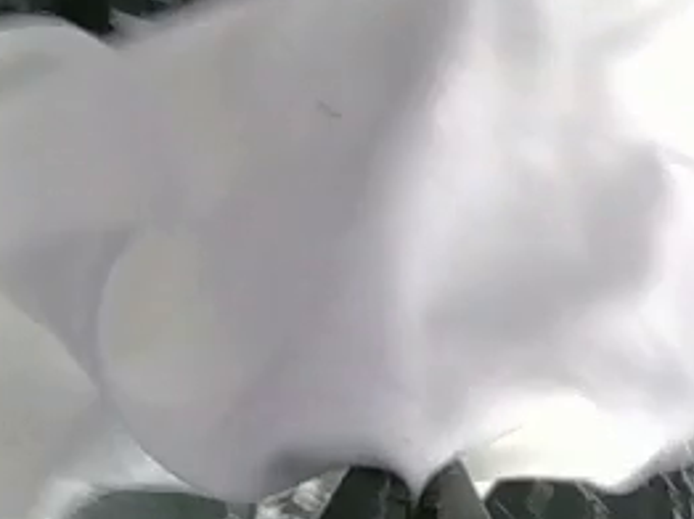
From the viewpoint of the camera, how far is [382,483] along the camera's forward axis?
4.76 inches

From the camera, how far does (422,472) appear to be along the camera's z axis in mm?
126

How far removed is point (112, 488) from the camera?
374 mm

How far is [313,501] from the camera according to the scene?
0.413 meters

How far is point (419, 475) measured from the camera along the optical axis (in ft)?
0.411

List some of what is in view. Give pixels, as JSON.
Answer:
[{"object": "cloth", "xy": [507, 165]}]
